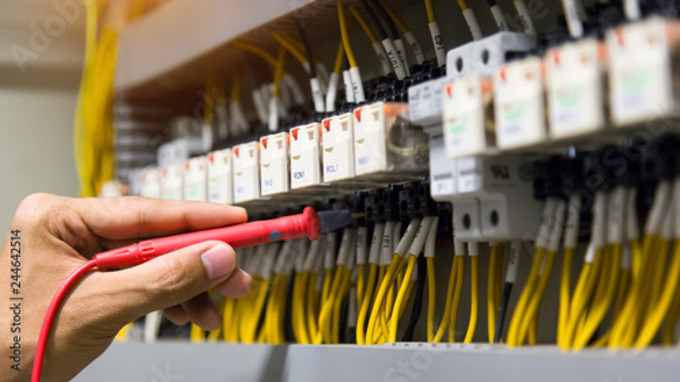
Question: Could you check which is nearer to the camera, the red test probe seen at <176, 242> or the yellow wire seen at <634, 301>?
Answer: The yellow wire.

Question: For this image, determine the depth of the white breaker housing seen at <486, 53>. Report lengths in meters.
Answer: Approximately 0.428 m.

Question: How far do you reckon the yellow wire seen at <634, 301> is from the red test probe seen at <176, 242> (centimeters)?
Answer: Approximately 20.2 cm.

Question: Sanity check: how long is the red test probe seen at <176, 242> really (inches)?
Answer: Approximately 5.5 in.

